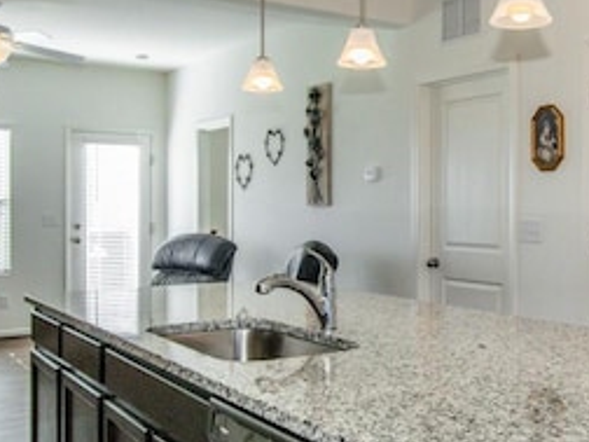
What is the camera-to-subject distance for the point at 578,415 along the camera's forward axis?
1304mm

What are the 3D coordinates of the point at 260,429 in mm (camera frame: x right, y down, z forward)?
(-57, 390, 1499)

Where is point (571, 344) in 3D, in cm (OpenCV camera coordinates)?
(73, 33, 198)

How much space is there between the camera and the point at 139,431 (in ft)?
7.24

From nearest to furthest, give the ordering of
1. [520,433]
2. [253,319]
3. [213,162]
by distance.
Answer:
[520,433] < [253,319] < [213,162]

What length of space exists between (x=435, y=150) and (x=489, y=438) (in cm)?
380

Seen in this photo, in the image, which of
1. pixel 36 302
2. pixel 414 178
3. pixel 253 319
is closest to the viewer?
pixel 253 319

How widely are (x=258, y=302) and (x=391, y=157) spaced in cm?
239

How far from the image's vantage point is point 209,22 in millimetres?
6317

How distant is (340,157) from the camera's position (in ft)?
18.8

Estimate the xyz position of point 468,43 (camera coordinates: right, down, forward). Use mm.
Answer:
(1015, -1026, 4482)

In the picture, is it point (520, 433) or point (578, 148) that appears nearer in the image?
point (520, 433)

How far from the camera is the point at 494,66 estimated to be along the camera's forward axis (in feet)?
14.1

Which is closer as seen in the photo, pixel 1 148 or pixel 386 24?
pixel 386 24

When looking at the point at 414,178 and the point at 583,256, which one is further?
the point at 414,178

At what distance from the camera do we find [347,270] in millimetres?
5573

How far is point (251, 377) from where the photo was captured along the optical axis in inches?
67.2

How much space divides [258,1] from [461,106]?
1.31 meters

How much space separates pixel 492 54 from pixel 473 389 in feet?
10.3

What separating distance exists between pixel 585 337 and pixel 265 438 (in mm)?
1048

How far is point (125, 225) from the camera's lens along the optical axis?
28.4ft

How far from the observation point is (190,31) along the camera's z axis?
6682mm

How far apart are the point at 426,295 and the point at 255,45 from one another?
3.12 m
